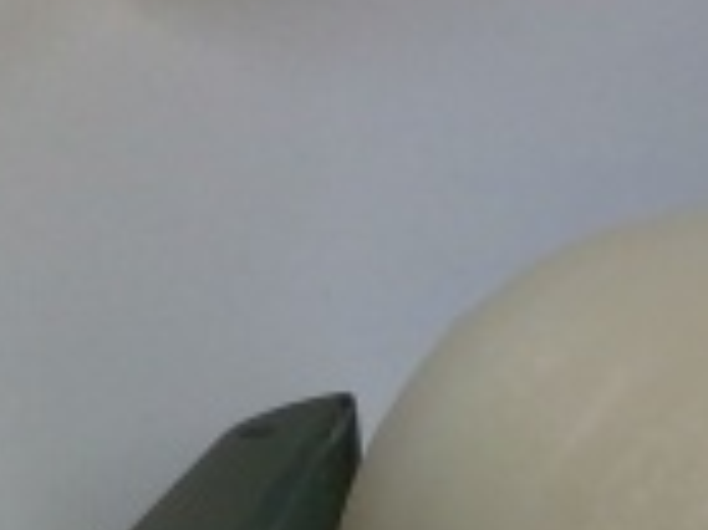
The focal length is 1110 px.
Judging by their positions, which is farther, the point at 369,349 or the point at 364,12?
the point at 364,12

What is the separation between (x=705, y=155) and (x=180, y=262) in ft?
0.26

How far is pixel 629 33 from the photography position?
16.8 cm

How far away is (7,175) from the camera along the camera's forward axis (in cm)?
19.5

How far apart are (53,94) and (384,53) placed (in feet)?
0.18

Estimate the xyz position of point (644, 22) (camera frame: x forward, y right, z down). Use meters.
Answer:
(0.168, 0.044, -0.037)

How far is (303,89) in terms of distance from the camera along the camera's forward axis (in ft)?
0.60

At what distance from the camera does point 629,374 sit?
7.4cm

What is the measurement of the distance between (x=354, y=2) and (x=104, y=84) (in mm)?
42

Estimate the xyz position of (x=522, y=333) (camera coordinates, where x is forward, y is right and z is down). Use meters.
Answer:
(0.081, 0.012, 0.005)

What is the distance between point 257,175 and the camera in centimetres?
17.9

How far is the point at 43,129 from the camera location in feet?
0.65

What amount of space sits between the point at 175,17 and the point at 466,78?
0.170ft

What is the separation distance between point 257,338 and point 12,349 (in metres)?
0.04

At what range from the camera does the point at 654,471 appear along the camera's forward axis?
0.07 m

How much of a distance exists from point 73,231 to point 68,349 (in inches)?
0.77

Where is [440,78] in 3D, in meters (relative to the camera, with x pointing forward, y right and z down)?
(0.176, 0.014, -0.028)

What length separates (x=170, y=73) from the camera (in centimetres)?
19.3

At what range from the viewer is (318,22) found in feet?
0.62
